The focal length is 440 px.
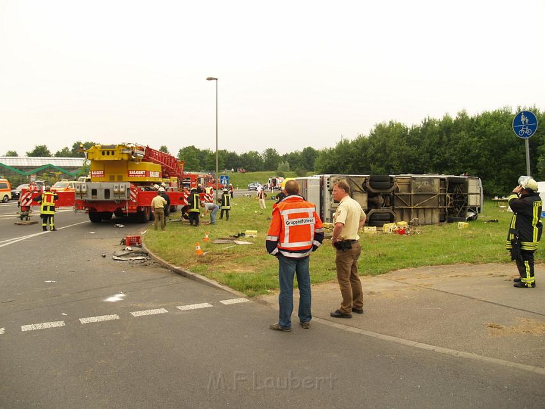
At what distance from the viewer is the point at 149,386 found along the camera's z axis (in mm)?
3757

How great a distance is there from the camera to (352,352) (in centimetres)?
449

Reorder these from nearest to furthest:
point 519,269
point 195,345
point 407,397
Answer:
point 407,397
point 195,345
point 519,269

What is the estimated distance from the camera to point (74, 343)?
190 inches

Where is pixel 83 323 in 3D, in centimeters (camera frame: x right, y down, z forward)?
(-237, 149, 558)

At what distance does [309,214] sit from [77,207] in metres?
14.7

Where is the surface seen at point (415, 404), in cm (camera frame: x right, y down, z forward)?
(110, 153, 340)

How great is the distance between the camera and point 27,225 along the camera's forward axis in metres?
18.4

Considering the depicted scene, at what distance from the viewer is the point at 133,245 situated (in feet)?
40.3

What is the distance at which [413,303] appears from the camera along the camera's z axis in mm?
6169

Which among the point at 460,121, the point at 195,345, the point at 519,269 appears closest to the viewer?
the point at 195,345

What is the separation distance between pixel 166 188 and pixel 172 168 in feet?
10.1

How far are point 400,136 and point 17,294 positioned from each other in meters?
42.7

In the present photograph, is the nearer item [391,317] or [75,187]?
[391,317]

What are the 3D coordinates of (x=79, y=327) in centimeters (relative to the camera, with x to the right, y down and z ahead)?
(-234, 150, 540)

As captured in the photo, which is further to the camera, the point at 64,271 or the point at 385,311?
the point at 64,271

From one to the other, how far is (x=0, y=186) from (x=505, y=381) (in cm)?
4144

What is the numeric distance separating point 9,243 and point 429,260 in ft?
38.0

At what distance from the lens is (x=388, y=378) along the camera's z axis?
387 cm

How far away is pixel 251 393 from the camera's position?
3.64 m

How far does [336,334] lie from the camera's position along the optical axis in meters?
5.05

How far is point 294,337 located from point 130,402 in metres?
2.03

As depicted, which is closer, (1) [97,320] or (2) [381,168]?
(1) [97,320]
